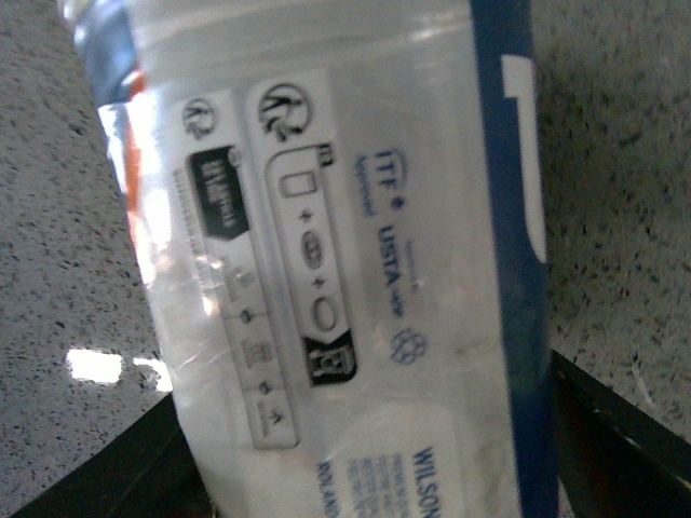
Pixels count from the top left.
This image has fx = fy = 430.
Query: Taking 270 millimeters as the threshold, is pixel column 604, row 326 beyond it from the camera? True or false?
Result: false
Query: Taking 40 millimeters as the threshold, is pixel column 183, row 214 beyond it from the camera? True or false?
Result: true
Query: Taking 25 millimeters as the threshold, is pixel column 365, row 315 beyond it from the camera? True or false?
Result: true
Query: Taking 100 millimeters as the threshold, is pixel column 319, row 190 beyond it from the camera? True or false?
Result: false
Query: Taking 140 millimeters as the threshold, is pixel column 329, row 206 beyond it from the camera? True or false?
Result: false
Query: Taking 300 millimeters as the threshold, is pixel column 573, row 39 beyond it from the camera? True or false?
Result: false
